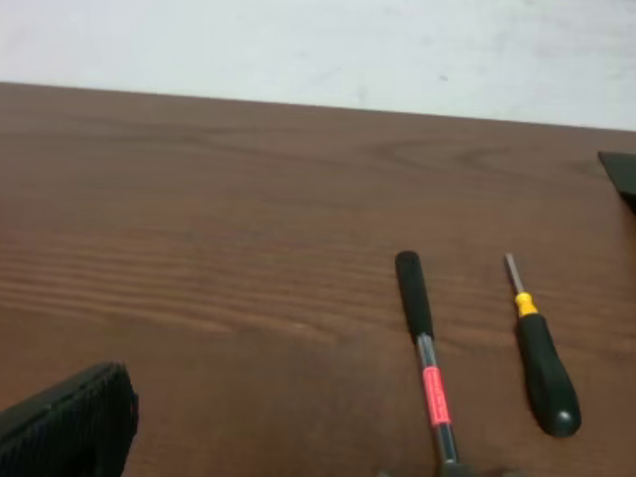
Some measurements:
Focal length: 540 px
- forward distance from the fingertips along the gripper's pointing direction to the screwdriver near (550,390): 13.8 centimeters.
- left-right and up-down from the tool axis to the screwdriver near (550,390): Right 8.0 centimeters, then down 13.7 centimeters.
